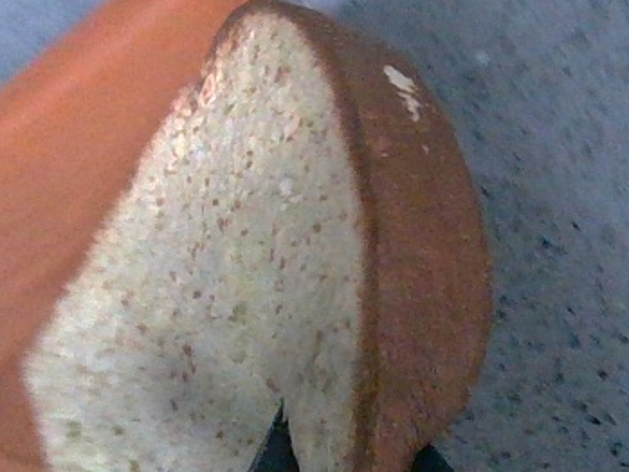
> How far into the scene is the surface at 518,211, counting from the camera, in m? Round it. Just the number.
0.15
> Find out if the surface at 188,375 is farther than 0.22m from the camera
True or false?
false
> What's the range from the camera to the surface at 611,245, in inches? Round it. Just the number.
5
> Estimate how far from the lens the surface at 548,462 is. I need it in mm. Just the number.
137
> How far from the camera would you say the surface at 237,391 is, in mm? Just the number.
130
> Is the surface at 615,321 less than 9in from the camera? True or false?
true
